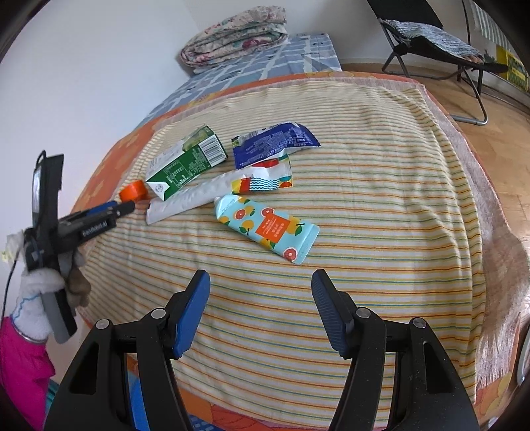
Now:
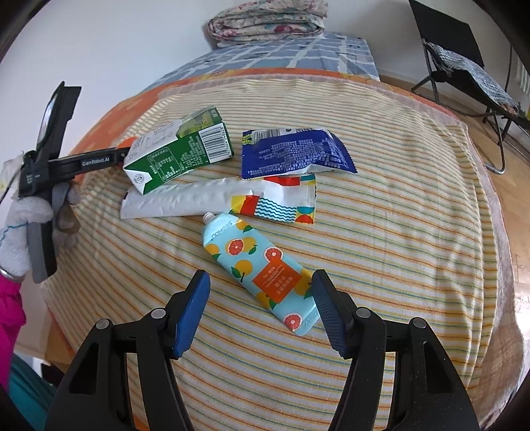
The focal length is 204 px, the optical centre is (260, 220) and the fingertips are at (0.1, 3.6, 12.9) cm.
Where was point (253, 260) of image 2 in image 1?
[253, 219]
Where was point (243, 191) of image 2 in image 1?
[238, 176]
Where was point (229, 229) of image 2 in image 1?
[233, 204]
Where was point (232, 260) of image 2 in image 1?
[239, 222]
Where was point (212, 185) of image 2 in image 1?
[216, 180]
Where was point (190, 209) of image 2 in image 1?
[203, 199]
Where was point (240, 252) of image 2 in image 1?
[244, 216]
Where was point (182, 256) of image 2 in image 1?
[203, 233]
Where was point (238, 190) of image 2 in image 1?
[235, 177]
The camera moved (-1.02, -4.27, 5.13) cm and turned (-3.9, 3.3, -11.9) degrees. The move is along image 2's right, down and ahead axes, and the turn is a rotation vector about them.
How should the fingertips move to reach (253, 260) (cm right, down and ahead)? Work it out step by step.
In image 1: (253, 219)
Lens distortion: small
Without the rotation = (253, 219) rotated by (3.9, -3.3, 11.9) degrees = (243, 202)
Parallax in y = 202 - 260 = -58 px
Pixels from centre = 202 - 220 = -18 px
Depth = (focal length * move down - pixels from centre * move ahead) / parallax = (204 * (-4.27) - (-18) * 5.13) / (-58) = (-871.08 - (-92.34)) / (-58) = -778.74 / (-58) = 13.4 cm
Right of the camera = (x - centre x) * depth / focal length = (253 - 260) * 13.4 / 204 = -0.5 cm
Down from the camera = (y - centre y) * depth / focal length = (260 - 220) * 13.4 / 204 = 2.6 cm
Offset = (right, down, depth) - fingertips = (-0.5, 2.6, 13.4) - (0.1, 3.6, 12.9) = (-0.6, -1.0, 0.5) cm
Is that point where the fingertips would close? maybe
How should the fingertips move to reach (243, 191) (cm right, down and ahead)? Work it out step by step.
In image 1: (238, 176)
Lens distortion: small
Without the rotation = (238, 176) rotated by (3.9, -3.3, 11.9) degrees = (237, 156)
Parallax in y = 156 - 191 = -35 px
Pixels from centre = 156 - 220 = -64 px
Depth = (focal length * move down - pixels from centre * move ahead) / parallax = (204 * (-4.27) - (-64) * 5.13) / (-35) = (-871.08 - (-328.32)) / (-35) = -542.76 / (-35) = 15.5 cm
Right of the camera = (x - centre x) * depth / focal length = (243 - 260) * 15.5 / 204 = -1.3 cm
Down from the camera = (y - centre y) * depth / focal length = (191 - 220) * 15.5 / 204 = -2.2 cm
Offset = (right, down, depth) - fingertips = (-1.3, -2.2, 15.5) - (0.1, 3.6, 12.9) = (-1.4, -5.8, 2.6) cm
Is that point where the fingertips would close? no
